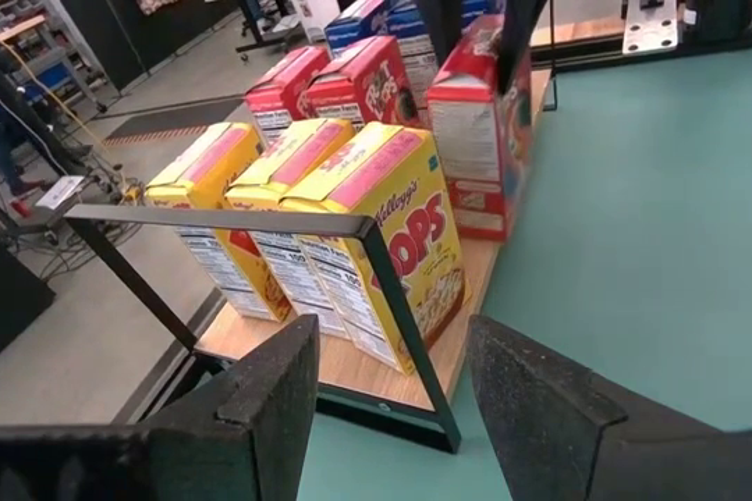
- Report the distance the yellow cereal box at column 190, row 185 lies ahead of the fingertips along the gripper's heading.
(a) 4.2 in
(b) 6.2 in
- b
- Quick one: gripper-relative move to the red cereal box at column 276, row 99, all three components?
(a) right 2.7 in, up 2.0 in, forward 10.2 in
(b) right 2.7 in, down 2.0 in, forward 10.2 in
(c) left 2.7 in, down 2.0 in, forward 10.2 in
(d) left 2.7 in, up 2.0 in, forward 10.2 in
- d
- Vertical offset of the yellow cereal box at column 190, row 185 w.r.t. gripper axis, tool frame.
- up 0.2 in
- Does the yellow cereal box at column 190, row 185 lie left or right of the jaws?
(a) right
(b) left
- b
